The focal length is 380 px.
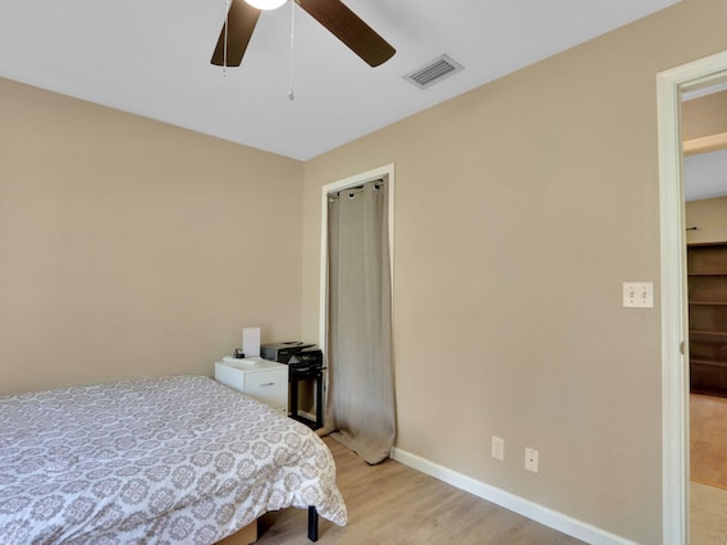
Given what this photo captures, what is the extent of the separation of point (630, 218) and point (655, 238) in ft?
0.47

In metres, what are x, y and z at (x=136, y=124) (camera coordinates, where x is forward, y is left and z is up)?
(2.78, 1.70, 1.11)

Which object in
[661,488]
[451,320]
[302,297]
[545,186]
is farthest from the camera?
[302,297]

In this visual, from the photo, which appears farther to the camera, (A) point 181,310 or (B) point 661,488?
(A) point 181,310

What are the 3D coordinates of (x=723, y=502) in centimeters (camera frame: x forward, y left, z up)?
(236, -215, -138)

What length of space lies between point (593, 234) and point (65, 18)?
9.16 ft

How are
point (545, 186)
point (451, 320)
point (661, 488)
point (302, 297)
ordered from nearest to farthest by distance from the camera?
1. point (661, 488)
2. point (545, 186)
3. point (451, 320)
4. point (302, 297)

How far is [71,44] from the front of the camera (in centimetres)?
197

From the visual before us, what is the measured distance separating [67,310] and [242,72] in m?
1.93

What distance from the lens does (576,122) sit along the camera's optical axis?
2.03 m

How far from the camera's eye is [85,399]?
2.18 meters

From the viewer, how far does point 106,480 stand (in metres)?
1.34

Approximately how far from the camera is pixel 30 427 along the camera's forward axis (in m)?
1.74

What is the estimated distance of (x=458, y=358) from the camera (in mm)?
2462

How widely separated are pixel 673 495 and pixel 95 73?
369 centimetres

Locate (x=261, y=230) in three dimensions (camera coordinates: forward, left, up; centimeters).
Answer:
(348, 94, 38)

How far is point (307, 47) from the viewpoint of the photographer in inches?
79.7

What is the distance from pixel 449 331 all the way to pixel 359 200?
1.35m

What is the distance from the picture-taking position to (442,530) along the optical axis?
1.99 metres

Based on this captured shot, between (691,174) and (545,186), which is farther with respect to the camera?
(691,174)

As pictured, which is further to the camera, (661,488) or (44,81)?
(44,81)

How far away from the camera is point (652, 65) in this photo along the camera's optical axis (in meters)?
1.80

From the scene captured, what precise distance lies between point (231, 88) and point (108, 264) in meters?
1.49
